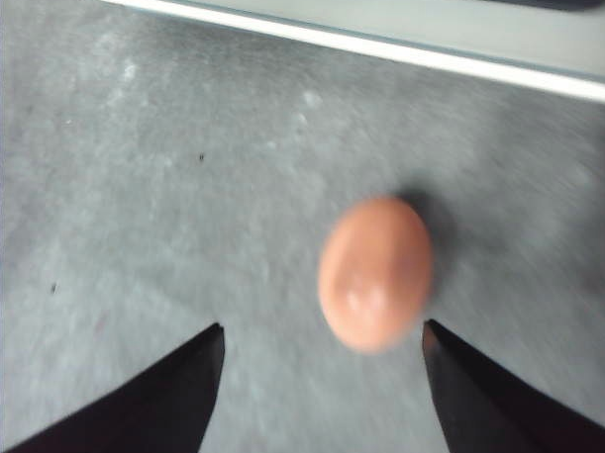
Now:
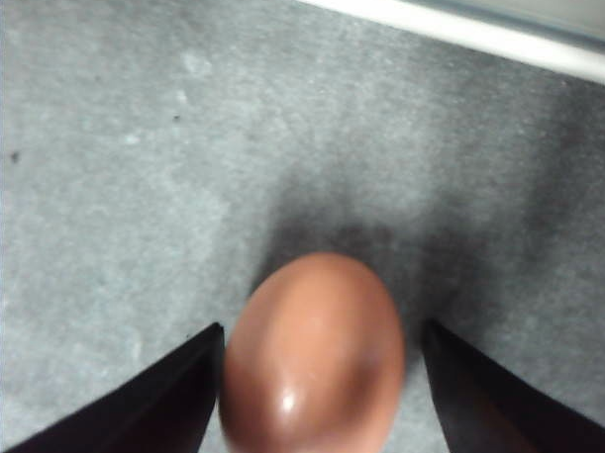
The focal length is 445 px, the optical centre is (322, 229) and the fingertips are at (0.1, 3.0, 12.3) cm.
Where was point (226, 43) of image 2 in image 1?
[330, 85]
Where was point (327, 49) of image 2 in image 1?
[392, 86]
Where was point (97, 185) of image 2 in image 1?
[249, 172]
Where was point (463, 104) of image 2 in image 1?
[476, 113]
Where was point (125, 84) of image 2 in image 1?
[269, 112]
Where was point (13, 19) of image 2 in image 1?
[207, 77]
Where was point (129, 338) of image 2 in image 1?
[261, 266]
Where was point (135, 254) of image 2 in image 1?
[268, 214]
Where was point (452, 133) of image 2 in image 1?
[468, 131]
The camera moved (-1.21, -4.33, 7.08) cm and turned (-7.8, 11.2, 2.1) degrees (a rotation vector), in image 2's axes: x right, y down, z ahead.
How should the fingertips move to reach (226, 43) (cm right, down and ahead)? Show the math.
Same point in image 1: (330, 85)
Lens distortion: small
Without the rotation = (330, 85) rotated by (7.8, -11.2, -2.1) degrees = (233, 13)
Disparity in y = 13 − 43 = -30 px
Pixels from centre = 13 − 229 = -216 px
Depth = (focal length × move down − pixels from centre × move ahead) ÷ disparity = (445 × (-4.33) − (-216) × 7.08) ÷ (-30) = (-1926.85 − (-1529.28)) ÷ (-30) = -397.57 ÷ (-30) = 13.3 cm
Right of the camera = (x − centre x) × depth ÷ focal length = (226 − 322) × 13.3 ÷ 445 = -2.9 cm
Down from the camera = (y − centre y) × depth ÷ focal length = (43 − 229) × 13.3 ÷ 445 = -5.6 cm
Offset = (right, down, depth) − fingertips = (-2.9, -5.6, 13.3) − (0.1, 3.0, 12.3) = (-3.0, -8.6, 1.0) cm
Between the fingers? no
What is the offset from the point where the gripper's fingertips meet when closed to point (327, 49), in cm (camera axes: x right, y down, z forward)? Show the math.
Same point in image 1: (392, 86)
Lens distortion: small
Without the rotation = (392, 86) rotated by (7.8, -11.2, -2.1) degrees = (299, 16)
Disparity in y = 16 − 49 = -33 px
Pixels from centre = 16 − 229 = -213 px
Depth = (focal length × move down − pixels from centre × move ahead) ÷ disparity = (445 × (-4.33) − (-213) × 7.08) ÷ (-33) = (-1926.85 − (-1508.04)) ÷ (-33) = -418.81 ÷ (-33) = 12.7 cm
Right of the camera = (x − centre x) × depth ÷ focal length = (327 − 322) × 12.7 ÷ 445 = 0.1 cm
Down from the camera = (y − centre y) × depth ÷ focal length = (49 − 229) × 12.7 ÷ 445 = -5.1 cm
Offset = (right, down, depth) − fingertips = (0.1, -5.1, 12.7) − (0.1, 3.0, 12.3) = (0.0, -8.1, 0.4) cm
Between the fingers? no
